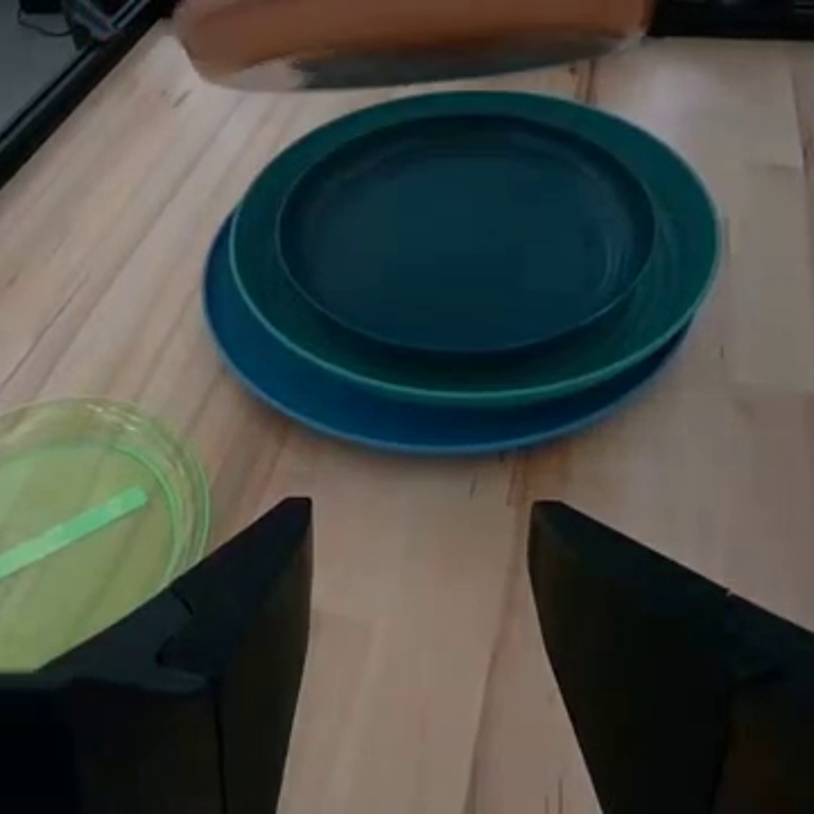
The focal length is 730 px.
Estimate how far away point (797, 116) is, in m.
0.513
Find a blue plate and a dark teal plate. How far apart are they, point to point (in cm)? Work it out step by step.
Blue plate: at (315, 390), depth: about 35.3 cm
Dark teal plate: at (464, 222), depth: about 41.6 cm
Offset in the image plane: about 12.6 cm
Depth offset = 41.6 - 35.3 = 6.3 cm
Straight-line distance = sqrt(offset in the image plane^2 + depth offset^2) = sqrt(12.6^2 + 6.3^2) = 14.1 cm
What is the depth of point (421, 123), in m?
0.445
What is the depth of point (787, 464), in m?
0.333
